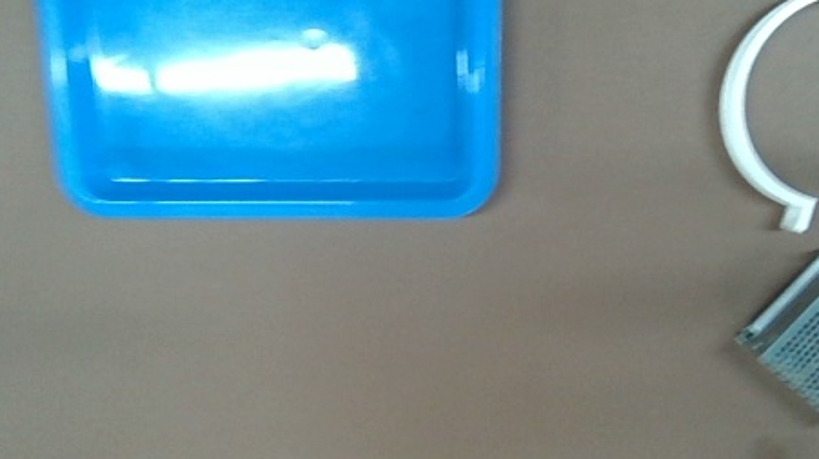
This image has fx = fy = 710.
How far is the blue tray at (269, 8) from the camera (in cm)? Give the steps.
Actual size ≈ 33.6 cm
Opposite edges: (40, 24), (500, 24)
Apparent size = 500 - 40 = 460 px
Depth = focal length · actual size / apparent size = 710 · 33.6 / 460 = 51.9 cm
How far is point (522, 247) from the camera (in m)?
0.56
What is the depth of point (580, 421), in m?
0.59
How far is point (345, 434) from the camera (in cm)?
60.1
